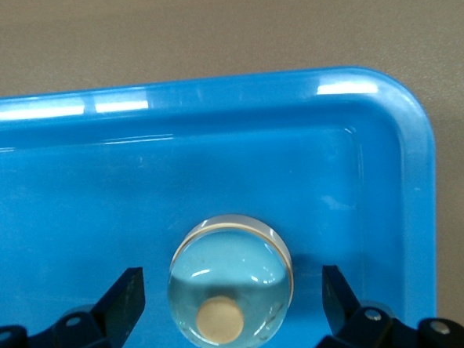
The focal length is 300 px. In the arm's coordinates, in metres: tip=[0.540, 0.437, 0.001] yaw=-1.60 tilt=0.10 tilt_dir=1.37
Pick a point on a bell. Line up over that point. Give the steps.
Bell: at (232, 281)
Spot straight below the gripper: (232, 271)
Offset right in the image ≈ 0.006 m
Offset up in the image ≈ 0.012 m (measured in the arm's xy plane; from this camera angle, the point appears below the landing spot)
Image right, in the arm's axes = (cos(yaw), sin(yaw)) = (cos(-1.60), sin(-1.60)) = (-0.029, -1.000)
Image up, in the arm's axes = (-sin(yaw), cos(yaw)) = (1.000, -0.029)
Move = offset right × image right + offset up × image up = 0.006 × (-0.029, -1.000) + 0.012 × (1.000, -0.029) = (0.012, -0.006) m
New position = tip + move = (0.540, 0.437) + (0.012, -0.006) = (0.552, 0.431) m
Distance to move = √(0.012² + (-0.006)²) = 0.013 m
Already lined up (within 0.02 m)? 0.013 < 0.02, so yes
